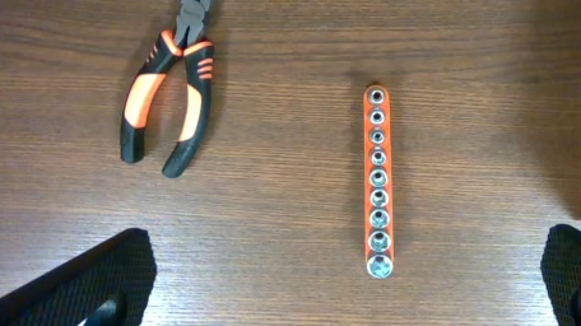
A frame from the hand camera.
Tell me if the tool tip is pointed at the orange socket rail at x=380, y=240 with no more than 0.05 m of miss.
No
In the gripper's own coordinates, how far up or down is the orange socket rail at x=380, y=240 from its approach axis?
Down by 0.122 m
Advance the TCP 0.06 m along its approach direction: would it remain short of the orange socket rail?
Yes
